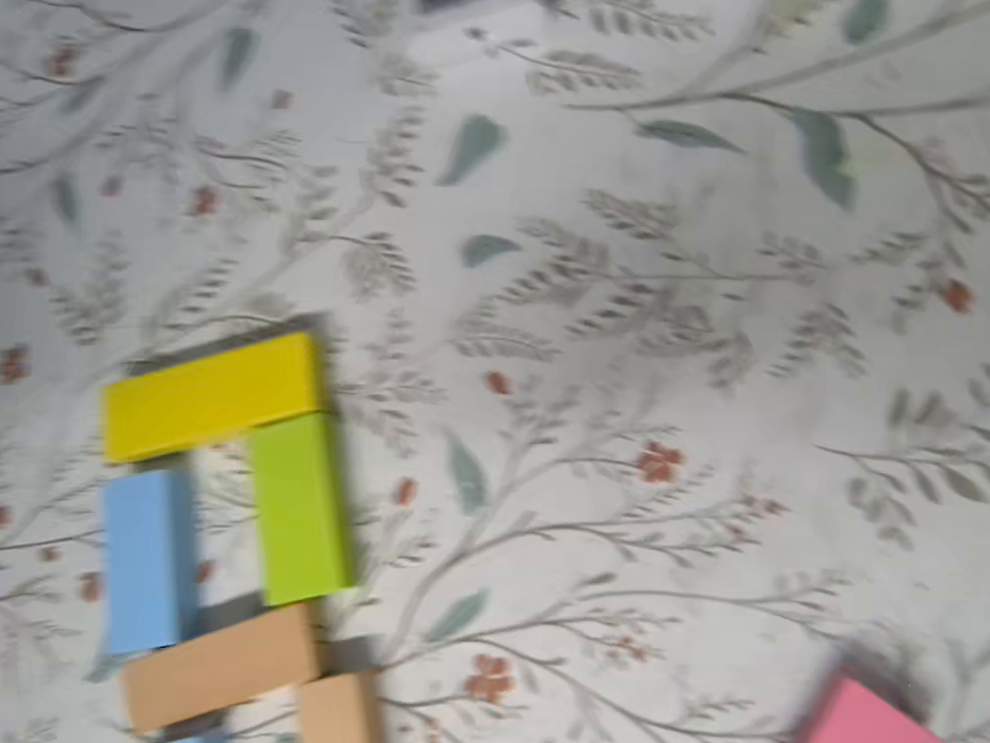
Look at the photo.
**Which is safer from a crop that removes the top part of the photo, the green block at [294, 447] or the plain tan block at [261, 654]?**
the plain tan block

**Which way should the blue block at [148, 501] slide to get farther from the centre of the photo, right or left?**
left

